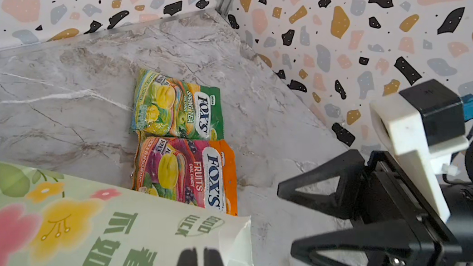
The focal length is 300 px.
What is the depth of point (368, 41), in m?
0.62
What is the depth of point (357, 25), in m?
0.63
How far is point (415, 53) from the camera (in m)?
0.57
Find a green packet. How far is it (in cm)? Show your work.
Pixel: (178, 109)
Endpoints: (134, 98), (222, 117)
Apparent size = √((222 - 134)² + (117 - 98)²) = 90 px
True size ≈ 16.0 cm
Distance = focal length × true size / apparent size = 300 × 16.0 / 90 = 53.3 cm
